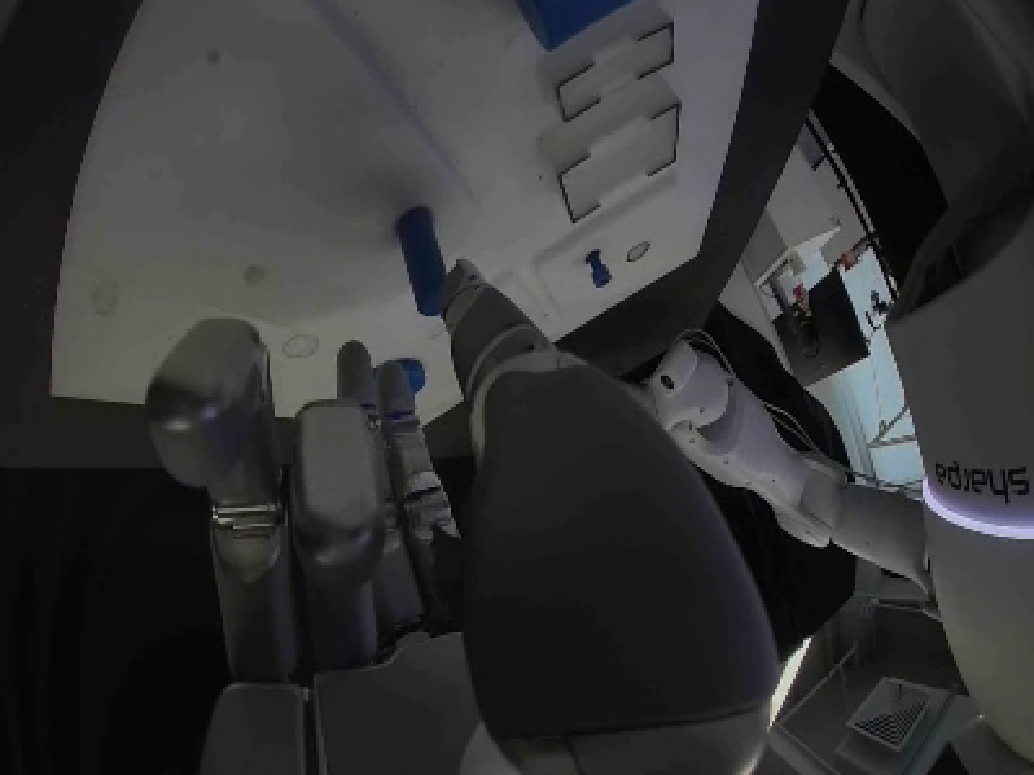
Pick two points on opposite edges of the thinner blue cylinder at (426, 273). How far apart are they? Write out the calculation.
Real size ≈ 4.0 cm
Endpoints: (411, 211), (437, 314)
Apparent size = √((437 − 411)² + (314 − 211)²) = 106 px
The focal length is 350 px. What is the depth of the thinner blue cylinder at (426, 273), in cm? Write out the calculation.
Distance from the camera = focal length × real size ÷ apparent size = 350 × 4.0 ÷ 106 = 13.2 cm
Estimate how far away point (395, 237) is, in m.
0.147
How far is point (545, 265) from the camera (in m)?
0.234
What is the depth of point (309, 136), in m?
0.090
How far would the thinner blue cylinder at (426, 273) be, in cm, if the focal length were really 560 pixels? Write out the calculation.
Distance from the camera = focal length × real size ÷ apparent size = 560 × 4.0 ÷ 106 = 21.1 cm
